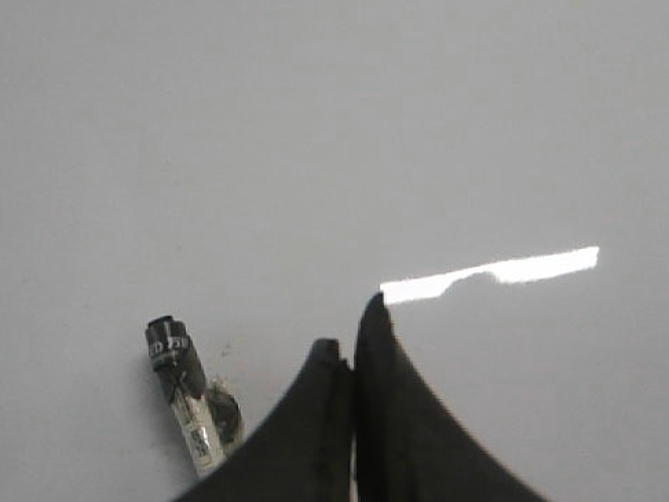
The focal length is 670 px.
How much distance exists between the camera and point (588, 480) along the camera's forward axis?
13.90 inches

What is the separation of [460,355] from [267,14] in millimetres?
217

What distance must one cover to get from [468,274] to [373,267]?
52 mm

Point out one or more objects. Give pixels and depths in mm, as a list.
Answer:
- small marker [187,392]: 332 mm

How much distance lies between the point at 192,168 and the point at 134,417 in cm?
13.5

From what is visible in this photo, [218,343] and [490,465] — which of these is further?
[218,343]

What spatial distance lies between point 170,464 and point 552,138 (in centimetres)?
26.8

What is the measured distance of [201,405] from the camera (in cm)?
33.5

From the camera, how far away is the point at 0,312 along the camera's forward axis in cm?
36.4

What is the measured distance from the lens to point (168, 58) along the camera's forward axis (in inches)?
14.85

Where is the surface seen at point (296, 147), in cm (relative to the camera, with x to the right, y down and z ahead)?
(-2.1, -5.7, 37.2)

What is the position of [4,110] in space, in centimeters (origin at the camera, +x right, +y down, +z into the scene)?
(-17.9, -7.7, 37.5)

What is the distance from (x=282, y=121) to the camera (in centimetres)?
37.4

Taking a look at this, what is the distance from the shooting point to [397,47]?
37.5 centimetres

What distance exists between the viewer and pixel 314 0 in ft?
1.239

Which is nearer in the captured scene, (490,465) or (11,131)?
(490,465)

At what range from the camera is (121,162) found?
373 millimetres

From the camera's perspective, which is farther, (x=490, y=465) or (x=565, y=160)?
(x=565, y=160)
